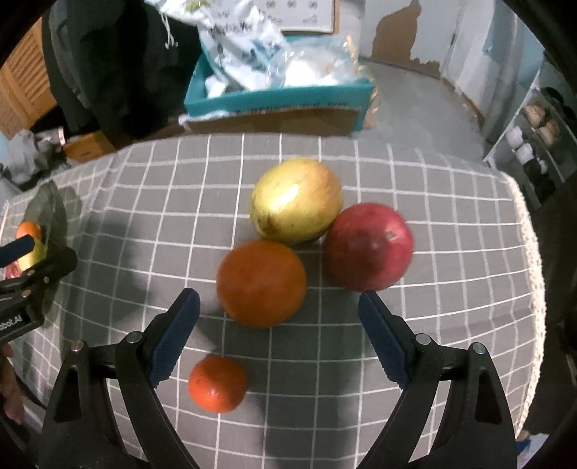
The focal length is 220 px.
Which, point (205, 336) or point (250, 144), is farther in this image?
point (250, 144)

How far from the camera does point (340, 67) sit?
0.322m

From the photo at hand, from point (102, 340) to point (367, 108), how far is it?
0.548m

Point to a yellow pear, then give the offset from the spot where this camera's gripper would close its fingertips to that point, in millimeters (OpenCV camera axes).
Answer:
(296, 200), offset (10, -58, 17)

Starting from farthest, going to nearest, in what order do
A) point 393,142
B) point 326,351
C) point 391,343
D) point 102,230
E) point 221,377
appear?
1. point 393,142
2. point 102,230
3. point 326,351
4. point 221,377
5. point 391,343

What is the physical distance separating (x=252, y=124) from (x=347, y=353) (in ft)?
1.291

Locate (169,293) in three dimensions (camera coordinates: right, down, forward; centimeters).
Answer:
(-10.3, 5.6, 18.6)

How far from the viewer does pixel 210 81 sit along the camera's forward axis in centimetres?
39.8

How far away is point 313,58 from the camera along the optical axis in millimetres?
323

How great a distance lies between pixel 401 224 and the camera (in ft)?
0.473

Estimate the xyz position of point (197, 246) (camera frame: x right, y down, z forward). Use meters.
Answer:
(-0.078, 0.012, 0.205)

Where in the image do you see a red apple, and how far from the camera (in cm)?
[368,247], 13.8 cm

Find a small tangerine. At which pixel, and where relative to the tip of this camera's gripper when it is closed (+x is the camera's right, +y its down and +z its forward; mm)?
(217, 383), offset (-43, 67, -5)

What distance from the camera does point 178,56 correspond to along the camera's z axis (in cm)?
34.8

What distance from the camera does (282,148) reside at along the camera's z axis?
222 mm

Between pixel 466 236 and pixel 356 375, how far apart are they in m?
0.192

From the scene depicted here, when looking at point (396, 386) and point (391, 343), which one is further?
point (396, 386)

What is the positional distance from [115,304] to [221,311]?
0.378 feet

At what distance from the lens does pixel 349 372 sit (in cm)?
15.6

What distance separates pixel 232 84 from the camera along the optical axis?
1.243ft
